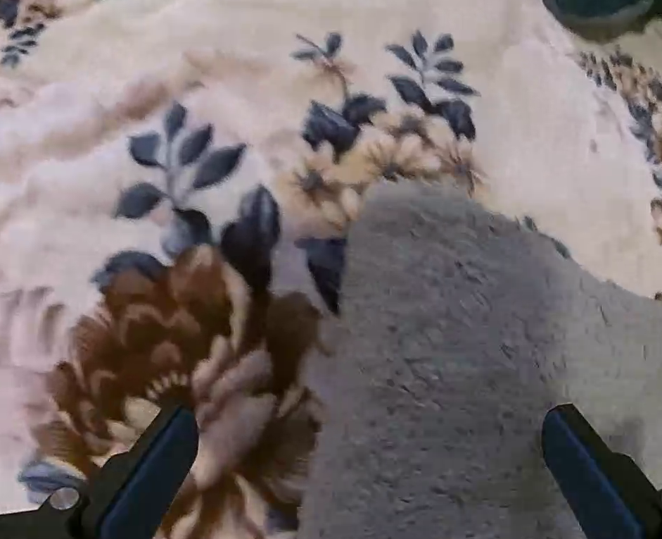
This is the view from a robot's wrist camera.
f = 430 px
For this image, determine the depth of the floral blanket @ (82,101).
8 in
Tell me the distance between the camera and the surface at (62,283).
7 in
How do the surface at (456,95) and the surface at (136,172) compare, which is closer to the camera?
The surface at (136,172)
Determine whether the surface at (380,115) or the surface at (103,230) is closer to the camera.
The surface at (103,230)
Less than 4 in between the lens and the surface at (99,197)?
Nope
Could you tell me how far apart the floral blanket @ (82,101) and the surface at (103,230) really are?
4 in
